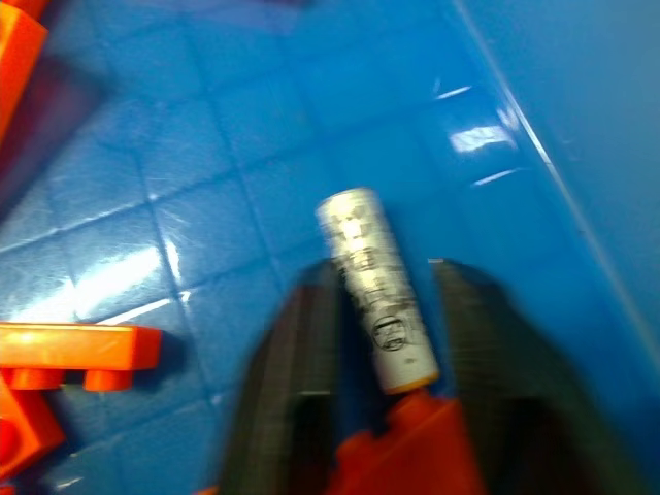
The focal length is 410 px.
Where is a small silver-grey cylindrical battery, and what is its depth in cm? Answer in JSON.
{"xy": [373, 288], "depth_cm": 9.7}
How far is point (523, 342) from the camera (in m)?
0.07
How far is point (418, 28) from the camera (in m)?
0.13
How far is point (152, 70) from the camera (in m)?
0.12
